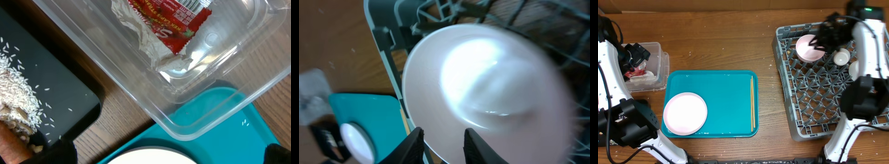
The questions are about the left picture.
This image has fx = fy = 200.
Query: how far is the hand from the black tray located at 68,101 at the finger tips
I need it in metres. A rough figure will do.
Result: About 0.23 metres straight-line.
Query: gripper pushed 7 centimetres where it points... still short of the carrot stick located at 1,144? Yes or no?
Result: Yes.
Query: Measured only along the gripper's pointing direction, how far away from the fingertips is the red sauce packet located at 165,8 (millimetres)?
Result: 124 millimetres or so.
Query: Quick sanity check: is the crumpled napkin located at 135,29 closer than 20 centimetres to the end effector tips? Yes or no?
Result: Yes.
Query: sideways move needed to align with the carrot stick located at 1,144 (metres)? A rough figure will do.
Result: That's 0.22 metres left.
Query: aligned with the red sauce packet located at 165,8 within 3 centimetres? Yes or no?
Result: No.
